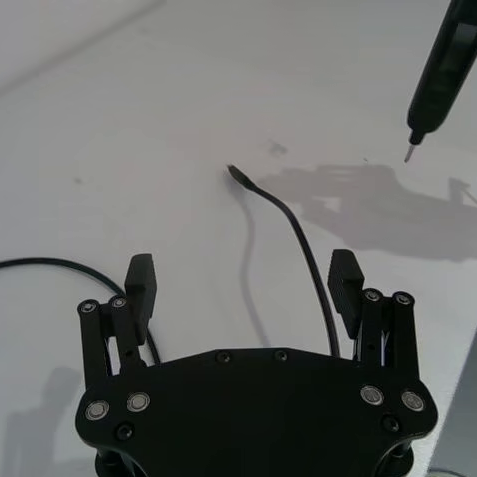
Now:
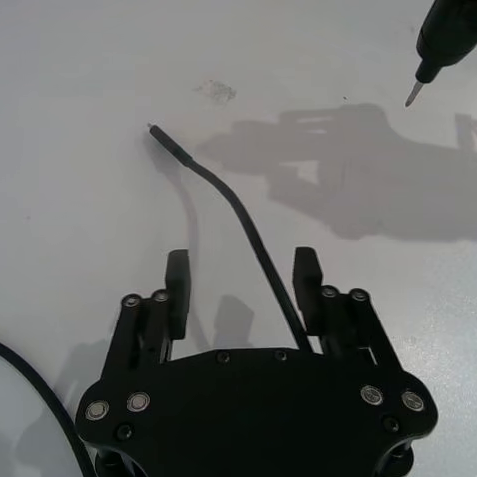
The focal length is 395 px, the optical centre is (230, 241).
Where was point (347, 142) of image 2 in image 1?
[363, 189]
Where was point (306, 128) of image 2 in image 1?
[335, 178]
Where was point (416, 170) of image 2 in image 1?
[413, 211]
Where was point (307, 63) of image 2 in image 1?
[341, 137]
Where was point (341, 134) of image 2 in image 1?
[360, 183]
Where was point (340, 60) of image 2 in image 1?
[366, 137]
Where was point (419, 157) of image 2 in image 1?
[417, 203]
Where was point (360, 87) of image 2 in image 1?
[378, 155]
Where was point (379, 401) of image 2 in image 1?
on the gripper
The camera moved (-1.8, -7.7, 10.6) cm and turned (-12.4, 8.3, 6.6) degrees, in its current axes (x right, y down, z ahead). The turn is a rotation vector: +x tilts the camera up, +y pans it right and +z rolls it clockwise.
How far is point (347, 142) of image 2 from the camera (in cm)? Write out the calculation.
Match in image 1: (363, 189)
Lens distortion: small
Corrected for the turn = (363, 189) rotated by (12.4, -8.3, -6.6) degrees = (296, 89)
Parallax in y = 89 - 142 = -53 px
Pixels from centre = 89 - 241 = -152 px
Depth = (focal length · move down - pixels from centre · move ahead) / parallax = (395 · (-7.7) - (-152) · 10.6) / (-53) = (-3041.5 - (-1611.2)) / (-53) = -1430.3 / (-53) = 27.0 cm
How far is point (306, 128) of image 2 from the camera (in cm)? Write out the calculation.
Match in image 1: (335, 178)
Lens distortion: small
Corrected for the turn = (335, 178) rotated by (12.4, -8.3, -6.6) degrees = (267, 80)
Parallax in y = 80 - 128 = -48 px
Pixels from centre = 80 - 241 = -161 px
Depth = (focal length · move down - pixels from centre · move ahead) / parallax = (395 · (-7.7) - (-161) · 10.6) / (-48) = (-3041.5 - (-1706.6)) / (-48) = -1334.9 / (-48) = 27.8 cm
